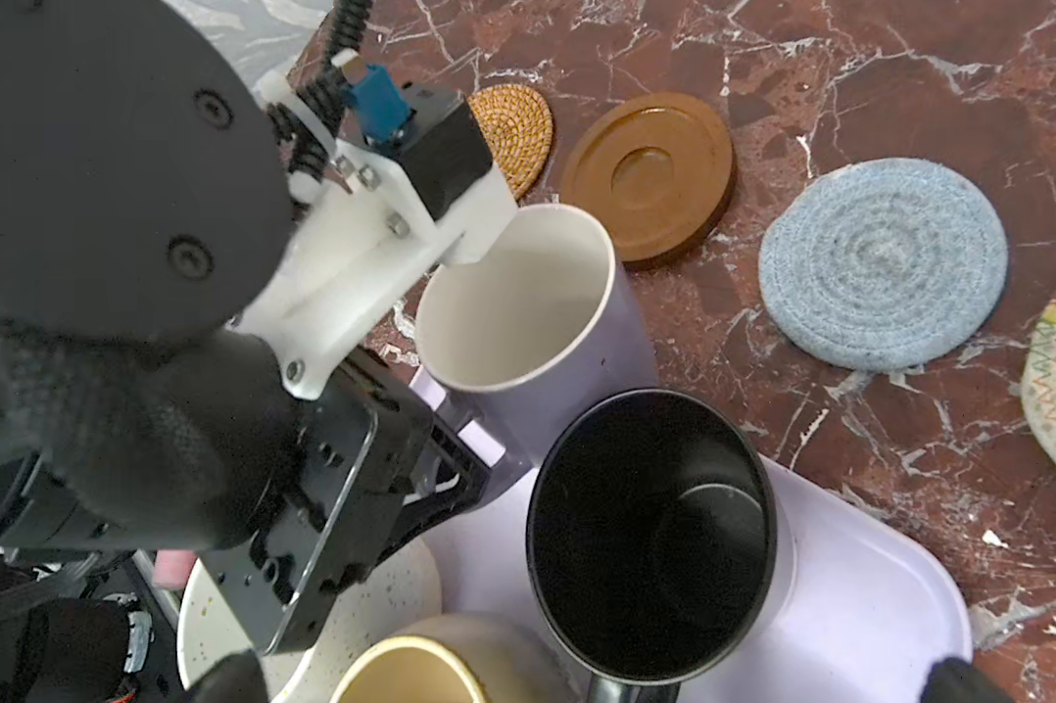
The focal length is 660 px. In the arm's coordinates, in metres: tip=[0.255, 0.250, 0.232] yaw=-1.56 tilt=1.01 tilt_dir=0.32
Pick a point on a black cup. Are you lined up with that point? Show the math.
Black cup: pixel (649, 530)
Where the gripper would land, going straight down: (814, 672)
Gap right in the picture ~ -0.063 m
Gap up in the picture ~ 0.056 m
Picture right, in the arm's axes = (cos(yaw), sin(yaw)) = (cos(-1.56), sin(-1.56)) = (0.011, -1.000)
Picture up, in the arm's axes = (-sin(yaw), cos(yaw)) = (1.000, 0.011)
Move = gap right * picture right + gap up * picture up = -0.063 * (0.011, -1.000) + 0.056 * (1.000, 0.011) = (0.055, 0.064) m
New position = tip + move = (0.255, 0.250) + (0.055, 0.064) = (0.310, 0.314) m
Distance to move = sqrt(0.055**2 + 0.064**2) = 0.084 m
Lined up (within 0.02 m)? 0.084 >= 0.02, so no
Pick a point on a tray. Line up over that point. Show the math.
Tray: pixel (839, 632)
Where the gripper would land, going straight down: (814, 672)
Gap right in the picture ~ 0.012 m
Gap up in the picture ~ 0.013 m
Picture right, in the arm's axes = (cos(yaw), sin(yaw)) = (cos(-1.56), sin(-1.56)) = (0.011, -1.000)
Picture up, in the arm's axes = (-sin(yaw), cos(yaw)) = (1.000, 0.011)
Move = gap right * picture right + gap up * picture up = 0.012 * (0.011, -1.000) + 0.013 * (1.000, 0.011) = (0.013, -0.012) m
New position = tip + move = (0.255, 0.250) + (0.013, -0.012) = (0.268, 0.238) m
Distance to move = sqrt(0.013**2 + (-0.012)**2) = 0.018 m
Lined up before moving (within 0.02 m)? 0.018 < 0.02, so yes
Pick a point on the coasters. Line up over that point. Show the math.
Coasters: pixel (883, 260)
Where the gripper would land, going straight down: (814, 672)
Gap right in the picture ~ 0.060 m
Gap up in the picture ~ 0.163 m
Picture right, in the arm's axes = (cos(yaw), sin(yaw)) = (cos(-1.56), sin(-1.56)) = (0.011, -1.000)
Picture up, in the arm's axes = (-sin(yaw), cos(yaw)) = (1.000, 0.011)
Move = gap right * picture right + gap up * picture up = 0.060 * (0.011, -1.000) + 0.163 * (1.000, 0.011) = (0.164, -0.058) m
New position = tip + move = (0.255, 0.250) + (0.164, -0.058) = (0.419, 0.192) m
Distance to move = sqrt(0.164**2 + (-0.058)**2) = 0.174 m
Lined up before moving (within 0.02 m)? 0.174 >= 0.02, so no
